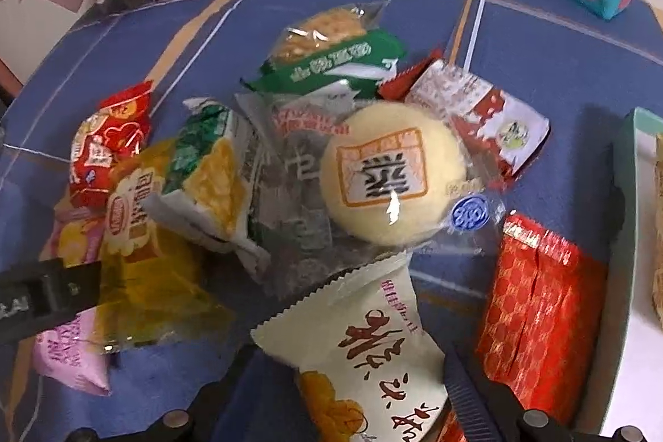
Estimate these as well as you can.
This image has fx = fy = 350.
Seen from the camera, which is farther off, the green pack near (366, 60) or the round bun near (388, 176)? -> the green pack
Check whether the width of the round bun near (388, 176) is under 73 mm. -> yes
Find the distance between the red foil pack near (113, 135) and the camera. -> 0.163 m
